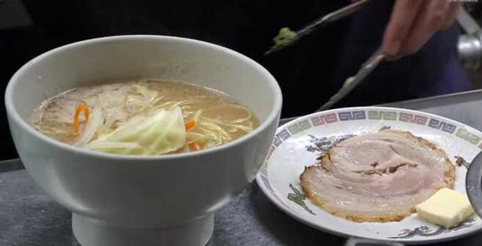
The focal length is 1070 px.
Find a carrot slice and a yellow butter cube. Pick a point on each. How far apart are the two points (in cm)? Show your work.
Carrot slice: pixel (77, 117), depth ≈ 78.8 cm
Yellow butter cube: pixel (446, 208), depth ≈ 84.8 cm
Difference across the image ≈ 29.2 cm
Depth difference = 84.8 − 78.8 = 6.0 cm
Total distance = √(difference across the image² + depth difference²) = √(29.2² + 6.0²) = 29.8 cm
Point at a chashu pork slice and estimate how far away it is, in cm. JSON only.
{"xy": [378, 176], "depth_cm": 91.5}
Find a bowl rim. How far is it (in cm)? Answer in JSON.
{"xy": [124, 156], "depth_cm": 69.3}
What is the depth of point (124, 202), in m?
0.714
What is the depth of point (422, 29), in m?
1.206
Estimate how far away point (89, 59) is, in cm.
82.4
